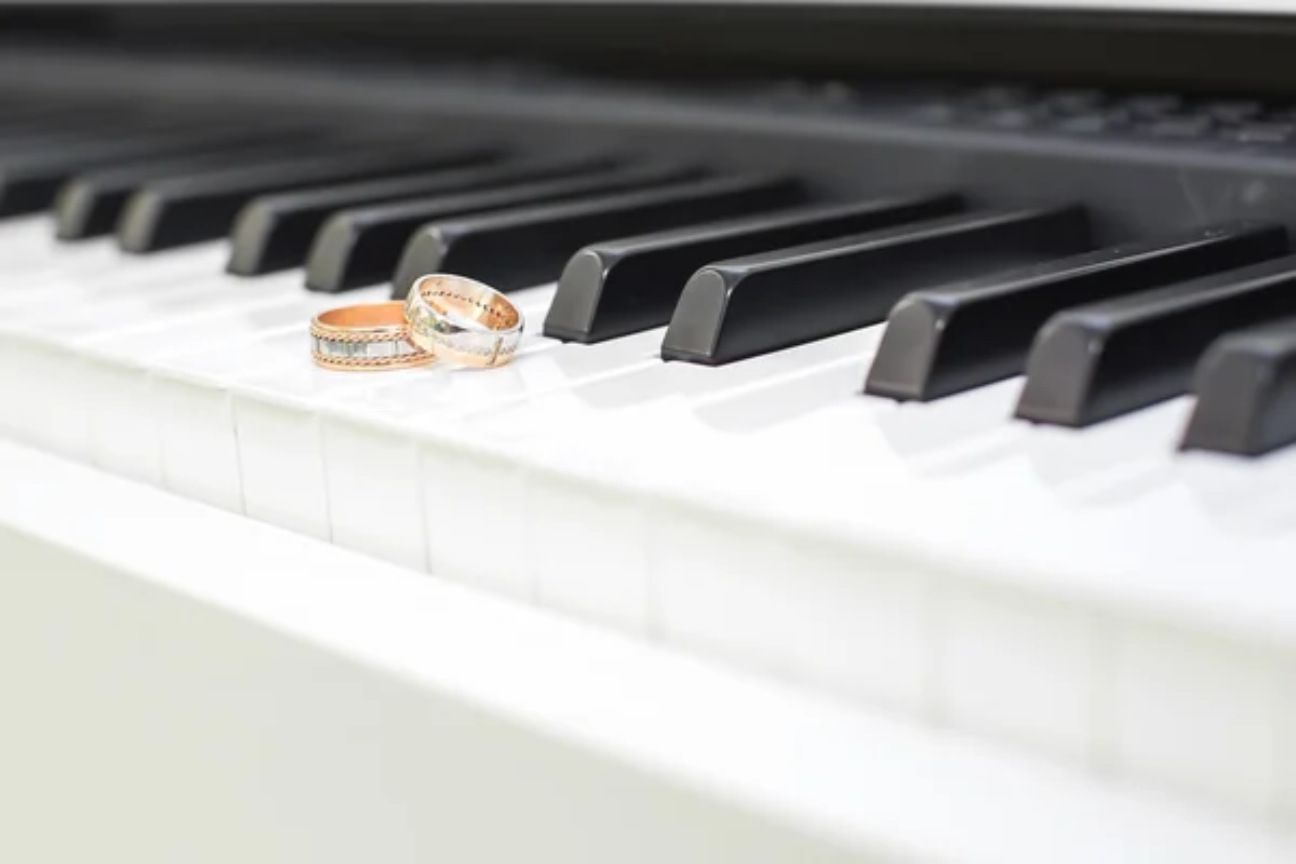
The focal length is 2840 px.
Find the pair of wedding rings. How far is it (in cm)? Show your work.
Pixel: (422, 329)
Edge pixels: (312, 342), (521, 318)
Size in the image = √((521 - 312)² + (342 - 318)²) = 210 px
True size ≈ 3.3 cm
Depth = focal length · true size / size in the image = 2840 · 3.3 / 210 = 44.6 cm
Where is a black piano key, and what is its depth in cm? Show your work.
Pixel: (852, 281)
Edge pixels: (666, 333), (1081, 217)
Size in the image = √((1081 - 666)² + (333 - 217)²) = 431 px
True size ≈ 6.8 cm
Depth = focal length · true size / size in the image = 2840 · 6.8 / 431 = 44.8 cm
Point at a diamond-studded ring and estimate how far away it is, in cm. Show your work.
Pixel: (366, 340)
Edge pixels: (312, 335), (433, 357)
Size in the image = √((433 - 312)² + (357 - 335)²) = 123 px
True size ≈ 1.9 cm
Depth = focal length · true size / size in the image = 2840 · 1.9 / 123 = 43.9 cm
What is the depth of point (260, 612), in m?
0.425
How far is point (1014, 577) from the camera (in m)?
0.342
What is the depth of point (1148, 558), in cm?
34.0
